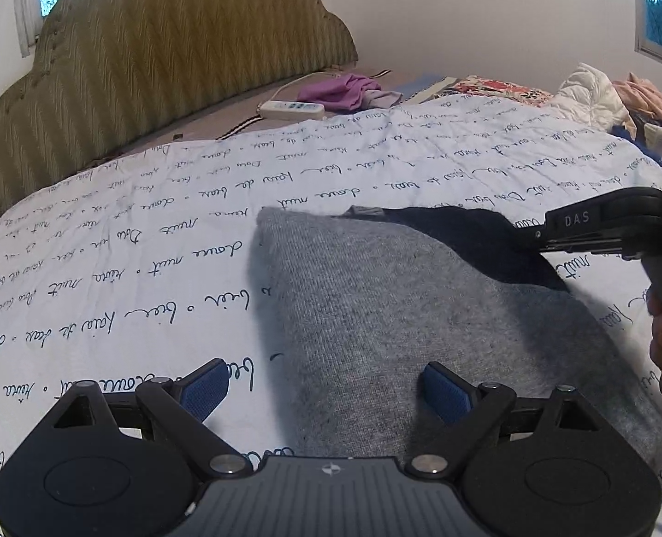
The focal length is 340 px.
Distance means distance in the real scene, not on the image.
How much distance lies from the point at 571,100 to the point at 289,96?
0.89 meters

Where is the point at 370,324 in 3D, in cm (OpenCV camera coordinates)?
(1.9, 2.6, 16.1)

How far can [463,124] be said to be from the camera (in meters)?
0.56

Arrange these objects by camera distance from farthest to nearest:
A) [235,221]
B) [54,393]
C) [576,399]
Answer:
[235,221], [54,393], [576,399]

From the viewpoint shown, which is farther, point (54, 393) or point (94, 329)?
point (94, 329)

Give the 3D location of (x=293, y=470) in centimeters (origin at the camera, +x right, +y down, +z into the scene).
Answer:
(-0.7, 4.0, 5.9)

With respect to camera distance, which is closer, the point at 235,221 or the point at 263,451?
the point at 263,451

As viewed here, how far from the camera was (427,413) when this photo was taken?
5.13 inches

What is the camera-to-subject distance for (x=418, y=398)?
0.14 metres

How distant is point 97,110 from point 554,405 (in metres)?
1.03

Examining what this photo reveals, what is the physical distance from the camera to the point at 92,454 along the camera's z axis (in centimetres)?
5.2

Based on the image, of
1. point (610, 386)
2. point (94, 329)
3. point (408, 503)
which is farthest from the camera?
point (94, 329)

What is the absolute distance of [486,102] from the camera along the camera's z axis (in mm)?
624

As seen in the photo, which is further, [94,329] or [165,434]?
[94,329]

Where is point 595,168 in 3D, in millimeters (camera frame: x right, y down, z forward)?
(424, -167, 416)

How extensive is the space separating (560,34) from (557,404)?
204.2cm

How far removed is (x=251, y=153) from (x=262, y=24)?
103.4 centimetres

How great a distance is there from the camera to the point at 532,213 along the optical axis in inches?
12.81

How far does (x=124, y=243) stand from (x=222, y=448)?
340 millimetres

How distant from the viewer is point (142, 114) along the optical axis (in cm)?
83.0

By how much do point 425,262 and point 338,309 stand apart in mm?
80

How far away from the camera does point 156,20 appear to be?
28.54 inches

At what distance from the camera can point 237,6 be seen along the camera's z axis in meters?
0.96
